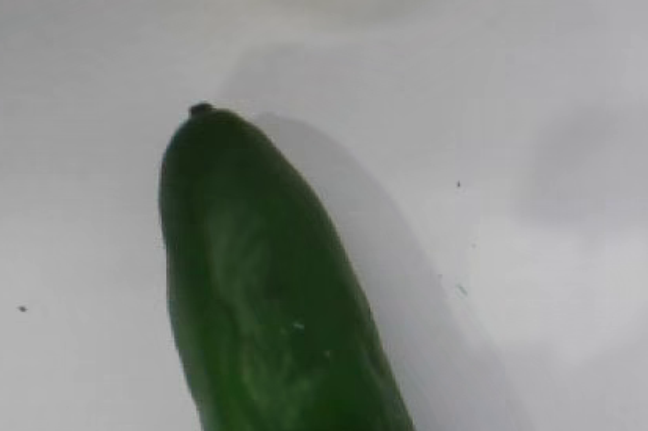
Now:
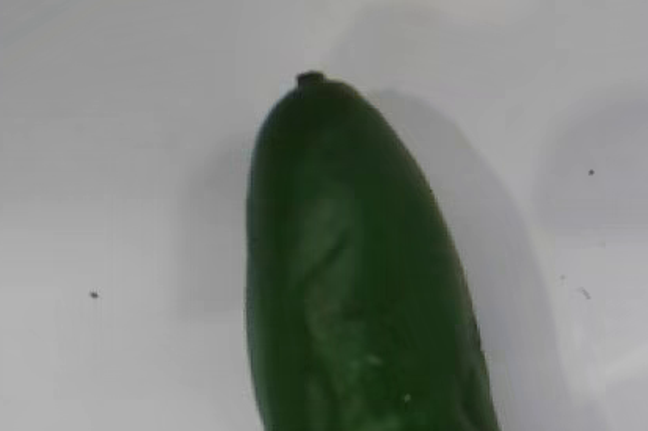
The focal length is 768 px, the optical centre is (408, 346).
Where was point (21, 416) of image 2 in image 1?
out of view
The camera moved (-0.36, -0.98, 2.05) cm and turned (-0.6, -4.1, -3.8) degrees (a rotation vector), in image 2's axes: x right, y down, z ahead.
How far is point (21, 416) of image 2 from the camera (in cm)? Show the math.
In image 1: out of view, so can't triangulate
Depth by eye ≈ 14.7 cm
